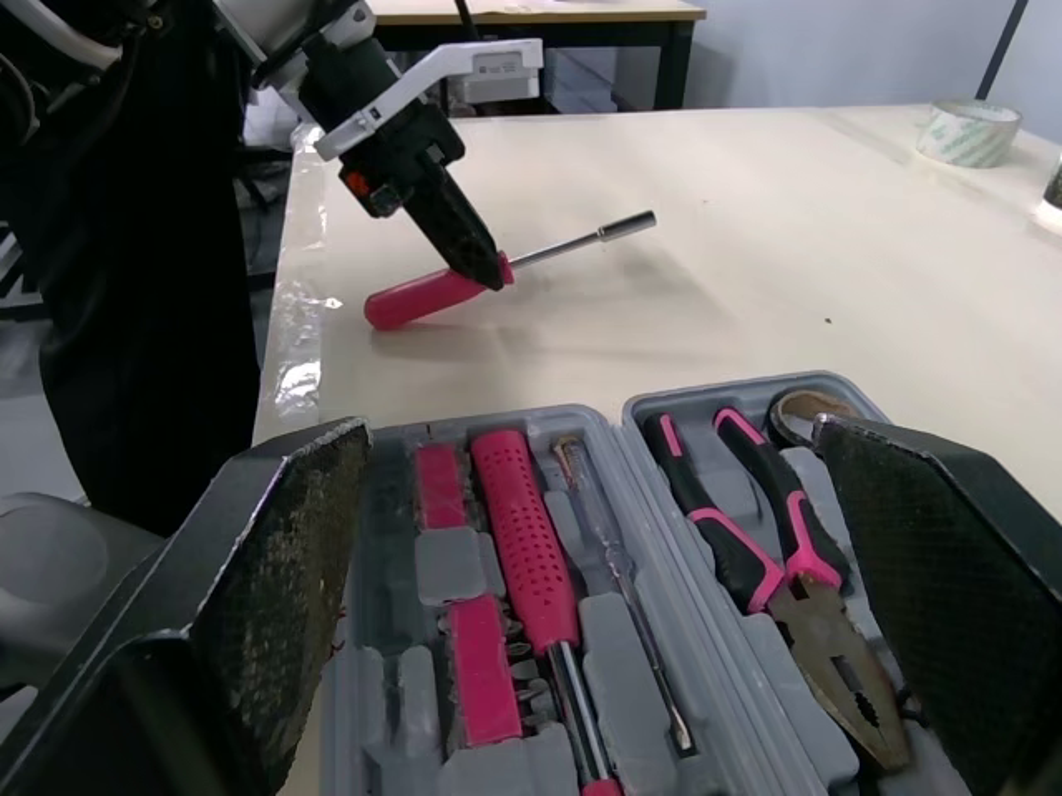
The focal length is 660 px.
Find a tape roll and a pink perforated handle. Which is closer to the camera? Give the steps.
Tape roll: pixel (971, 133), depth ≈ 63.1 cm
Pink perforated handle: pixel (525, 538), depth ≈ 23.7 cm
Compare the depths: 23.7 < 63.1
Closer: pink perforated handle
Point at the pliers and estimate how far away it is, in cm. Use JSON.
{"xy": [847, 679], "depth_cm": 20.0}
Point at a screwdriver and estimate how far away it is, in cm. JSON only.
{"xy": [392, 307], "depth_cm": 35.7}
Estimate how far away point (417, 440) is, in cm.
27.3
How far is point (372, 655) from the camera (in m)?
0.201
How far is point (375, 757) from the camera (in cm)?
18.2
